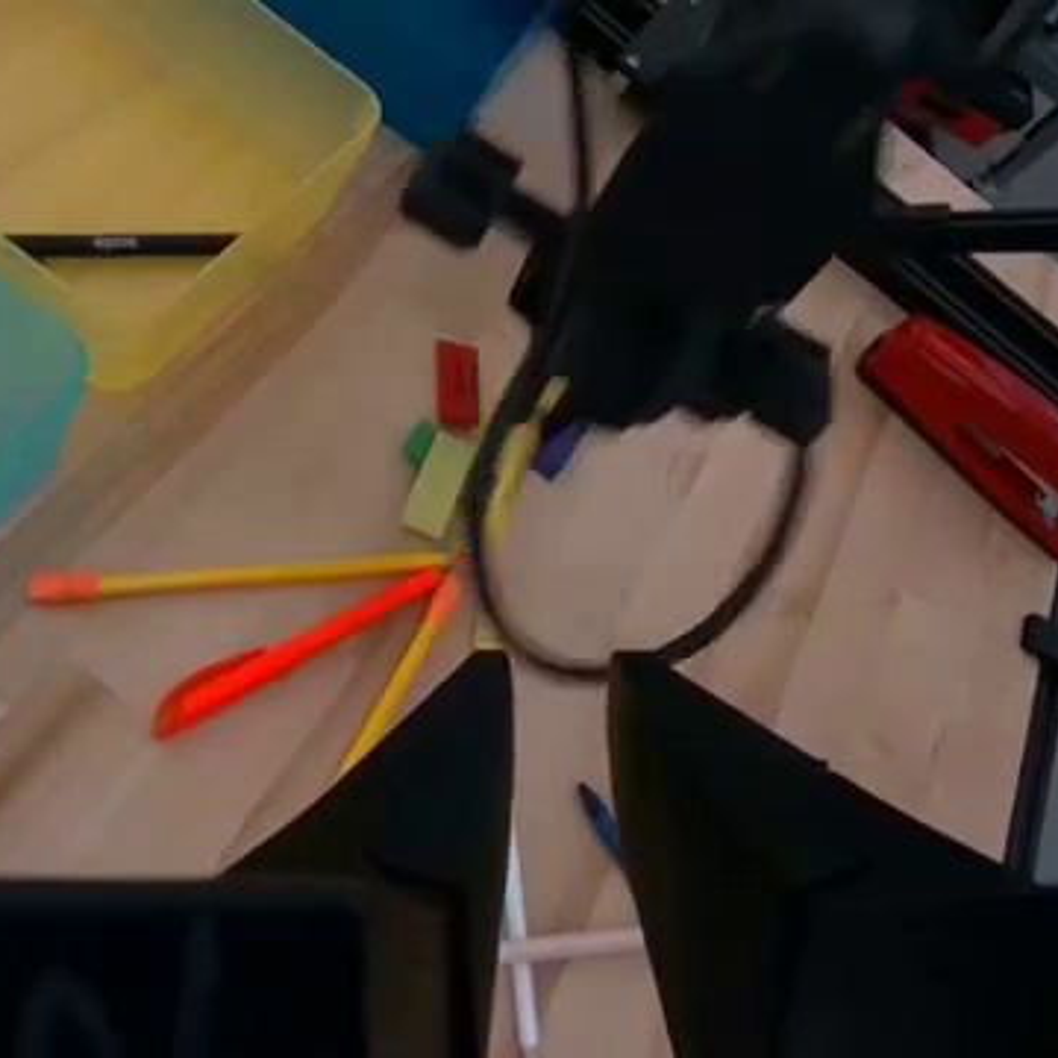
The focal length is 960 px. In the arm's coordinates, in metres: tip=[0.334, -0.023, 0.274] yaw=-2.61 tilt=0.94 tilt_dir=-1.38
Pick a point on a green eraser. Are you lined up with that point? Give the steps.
Green eraser: at (451, 456)
Going straight down, the gripper lands at: (184, 955)
Error right in the picture ≈ 0.089 m
Error up in the picture ≈ 0.222 m
Picture right, in the arm's axes = (cos(yaw), sin(yaw)) = (cos(-2.61), sin(-2.61)) = (-0.862, -0.507)
Picture up, in the arm's axes = (-sin(yaw), cos(yaw)) = (0.507, -0.862)
Move = error right · picture right + error up · picture up = 0.089 · (-0.862, -0.507) + 0.222 · (0.507, -0.862) = (0.036, -0.236) m
Goal = tip + move = (0.334, -0.023) + (0.036, -0.236) = (0.370, -0.259) m
Length of the move = √(0.036² + (-0.236)²) = 0.239 m
Lined up (within 0.02 m)? 0.239 ≥ 0.02, so no
